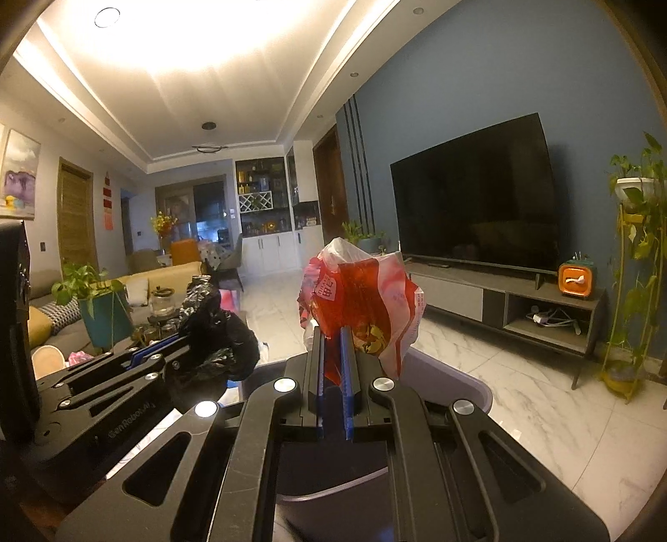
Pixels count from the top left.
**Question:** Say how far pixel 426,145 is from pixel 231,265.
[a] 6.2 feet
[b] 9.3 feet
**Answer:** b

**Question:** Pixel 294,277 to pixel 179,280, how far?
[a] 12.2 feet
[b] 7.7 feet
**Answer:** b

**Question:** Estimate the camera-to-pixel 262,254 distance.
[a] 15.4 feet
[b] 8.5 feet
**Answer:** a

